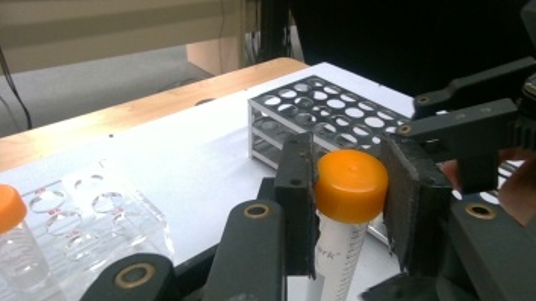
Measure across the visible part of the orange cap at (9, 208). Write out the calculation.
Real size ≈ 1.7 cm
Opposite edges: (9, 186), (9, 229)
Apparent size = 229 - 186 = 43 px
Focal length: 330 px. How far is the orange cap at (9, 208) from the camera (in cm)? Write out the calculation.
Distance from the camera = focal length · real size / apparent size = 330 · 1.7 / 43 = 13.0 cm
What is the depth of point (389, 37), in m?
1.198
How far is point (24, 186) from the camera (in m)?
0.297
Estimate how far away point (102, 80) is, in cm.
189.2
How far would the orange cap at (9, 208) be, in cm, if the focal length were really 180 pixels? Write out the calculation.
Distance from the camera = focal length · real size / apparent size = 180 · 1.7 / 43 = 7.1 cm
